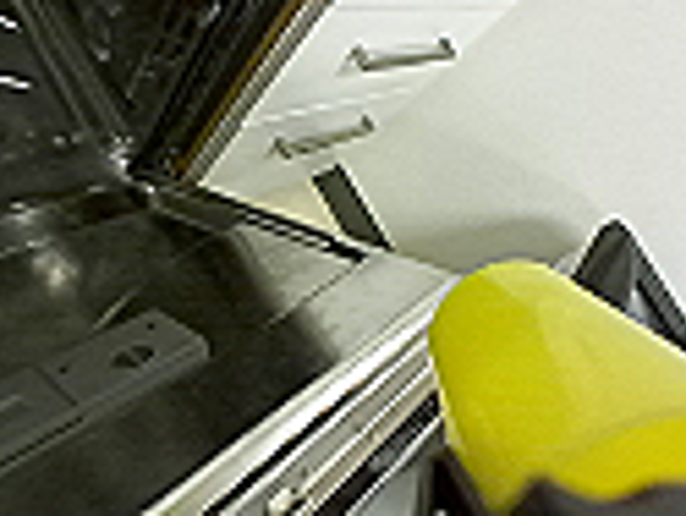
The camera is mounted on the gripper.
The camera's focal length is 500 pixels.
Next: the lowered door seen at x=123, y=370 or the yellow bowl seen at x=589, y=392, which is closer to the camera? It looks like the yellow bowl is nearer.
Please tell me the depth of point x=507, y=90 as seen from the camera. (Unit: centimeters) Estimated at 94.7 centimeters.
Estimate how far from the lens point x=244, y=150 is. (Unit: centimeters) Close to 81.8 centimeters.
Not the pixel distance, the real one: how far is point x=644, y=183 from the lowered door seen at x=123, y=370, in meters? They're about 0.866 meters apart.
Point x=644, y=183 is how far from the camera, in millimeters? It's 846 millimeters away.
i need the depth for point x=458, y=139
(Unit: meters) The depth is 1.042 meters.
